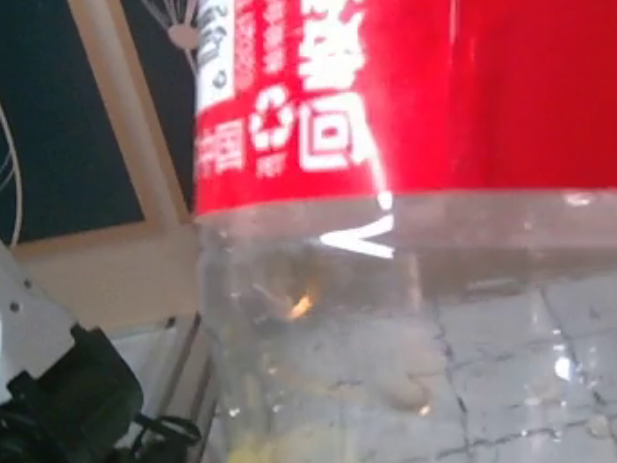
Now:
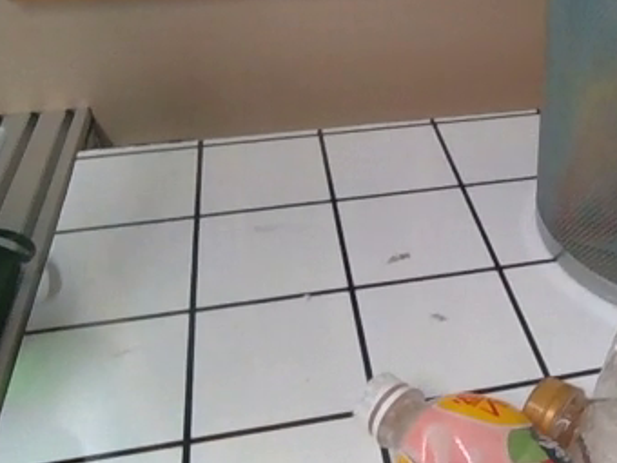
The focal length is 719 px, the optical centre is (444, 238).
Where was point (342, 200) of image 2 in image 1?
[458, 369]
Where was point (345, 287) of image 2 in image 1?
[462, 445]
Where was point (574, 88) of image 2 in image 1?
out of view
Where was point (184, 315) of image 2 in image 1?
out of view
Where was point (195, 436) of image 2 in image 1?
out of view
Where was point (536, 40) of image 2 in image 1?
out of view
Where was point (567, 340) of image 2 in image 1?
out of view
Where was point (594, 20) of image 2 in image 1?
out of view
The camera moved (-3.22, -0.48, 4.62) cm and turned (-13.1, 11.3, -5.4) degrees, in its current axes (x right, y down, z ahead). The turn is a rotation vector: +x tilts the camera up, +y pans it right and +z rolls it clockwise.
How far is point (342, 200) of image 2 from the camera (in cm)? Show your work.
Same point in image 1: (458, 369)
Lens distortion: small
Without the rotation = (458, 369) rotated by (13.1, -11.3, 5.4) degrees = (311, 198)
Disparity in x = 311 − 342 = -31 px
Pixels from centre = 311 − 444 = -133 px
Depth = (focal length × move right − pixels from centre × move ahead) / disparity = (719 × (-3.22) − (-133) × 4.62) / (-31) = (-2315.18 − (-614.46)) / (-31) = -1700.72 / (-31) = 54.9 cm
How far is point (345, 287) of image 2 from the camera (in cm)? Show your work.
Same point in image 1: (462, 445)
Lens distortion: small
Without the rotation = (462, 445) rotated by (13.1, -11.3, 5.4) degrees = (309, 271)
Disparity in x = 309 − 345 = -36 px
Pixels from centre = 309 − 444 = -135 px
Depth = (focal length × move right − pixels from centre × move ahead) / disparity = (719 × (-3.22) − (-135) × 4.62) / (-36) = (-2315.18 − (-623.7)) / (-36) = -1691.48 / (-36) = 47.0 cm
